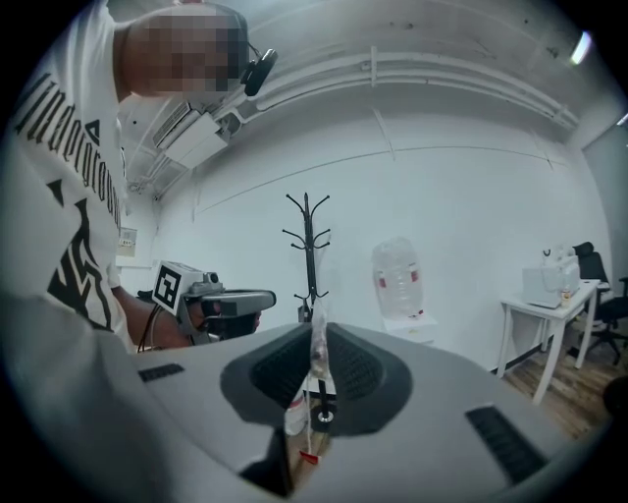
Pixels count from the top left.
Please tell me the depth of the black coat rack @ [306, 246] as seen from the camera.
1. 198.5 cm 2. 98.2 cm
2.
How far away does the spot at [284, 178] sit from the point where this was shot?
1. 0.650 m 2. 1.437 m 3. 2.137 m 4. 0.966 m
2.
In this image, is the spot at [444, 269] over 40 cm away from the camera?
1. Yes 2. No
1.
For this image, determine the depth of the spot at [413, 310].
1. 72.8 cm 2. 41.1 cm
1.
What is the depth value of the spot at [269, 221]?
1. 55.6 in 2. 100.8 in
1.
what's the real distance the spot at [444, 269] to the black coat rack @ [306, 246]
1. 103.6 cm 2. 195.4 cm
1.
